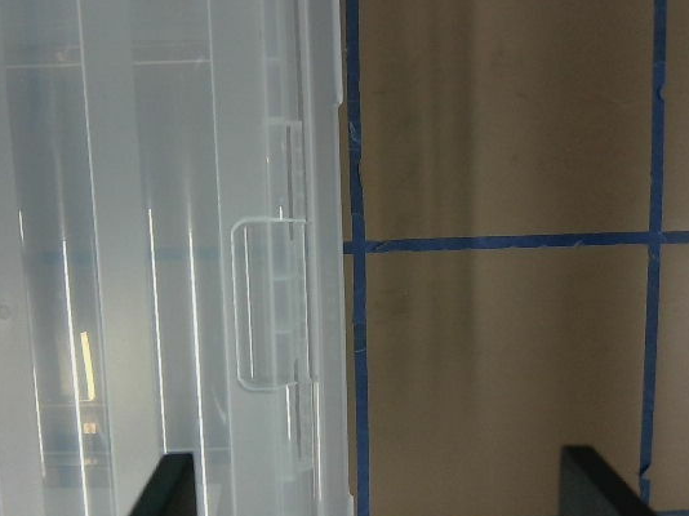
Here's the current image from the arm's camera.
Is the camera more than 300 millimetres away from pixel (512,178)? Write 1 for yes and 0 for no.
1

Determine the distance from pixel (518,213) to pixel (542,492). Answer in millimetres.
235 millimetres

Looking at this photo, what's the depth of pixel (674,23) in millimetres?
459 millimetres

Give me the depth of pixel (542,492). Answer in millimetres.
509 millimetres

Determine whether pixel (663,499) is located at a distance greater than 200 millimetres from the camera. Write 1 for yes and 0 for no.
1

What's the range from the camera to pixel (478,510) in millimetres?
509 millimetres

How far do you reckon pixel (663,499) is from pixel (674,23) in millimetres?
387 millimetres

